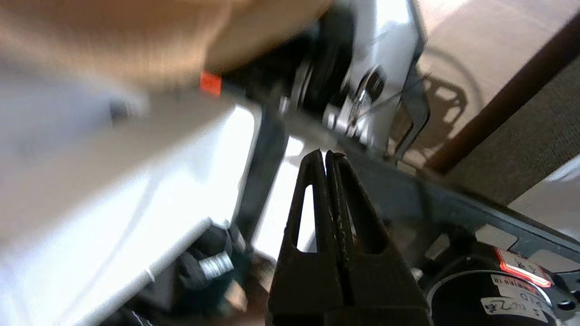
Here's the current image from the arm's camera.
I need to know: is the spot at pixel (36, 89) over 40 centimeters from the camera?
Nope.

